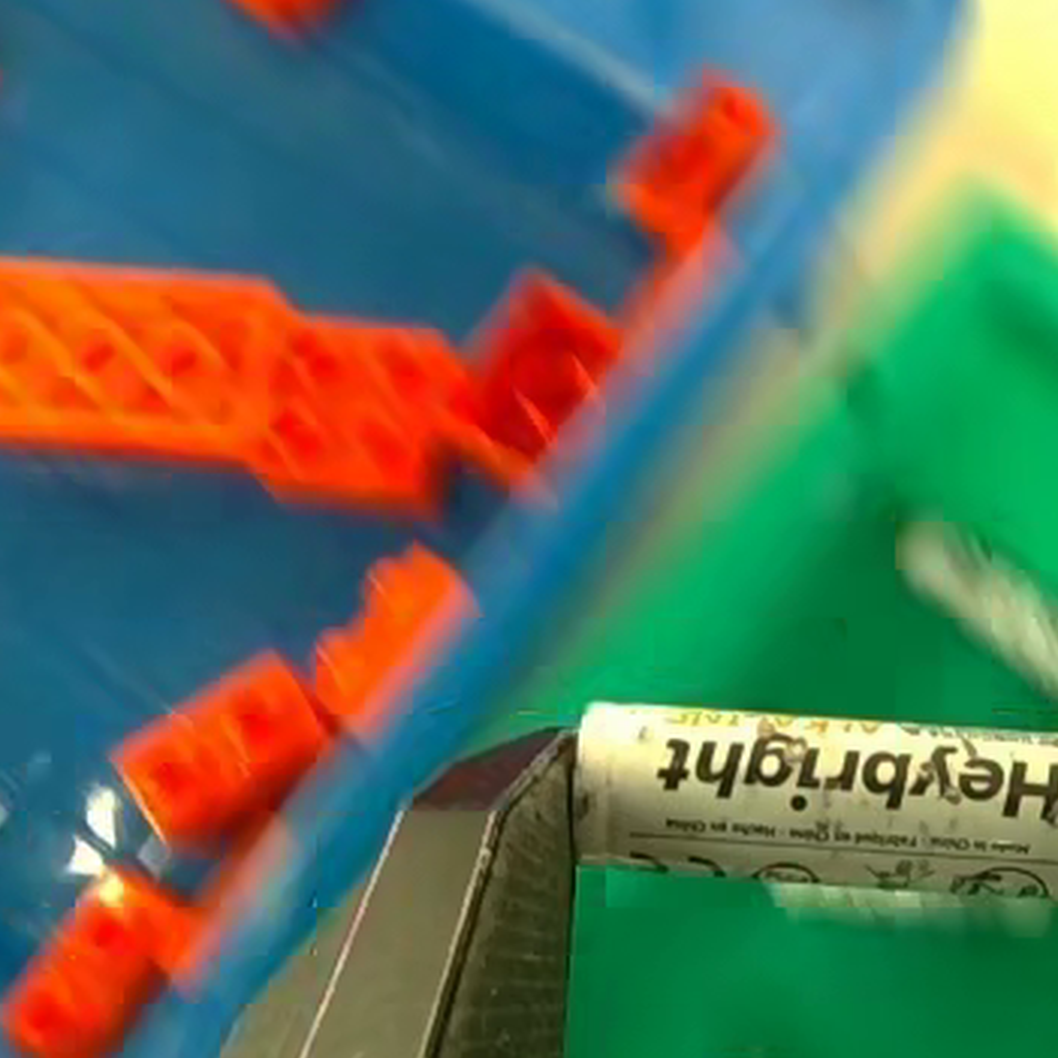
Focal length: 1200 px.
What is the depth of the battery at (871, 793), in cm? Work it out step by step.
True span ≈ 1.3 cm
Edge pixels: (865, 888), (876, 723)
Span in the image = √((876 - 865)² + (888 - 723)²) = 165 px
Depth = focal length · true span / span in the image = 1200 · 1.3 / 165 = 9.5 cm
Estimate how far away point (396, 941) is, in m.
0.07
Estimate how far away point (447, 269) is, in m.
0.22
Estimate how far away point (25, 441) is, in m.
0.20
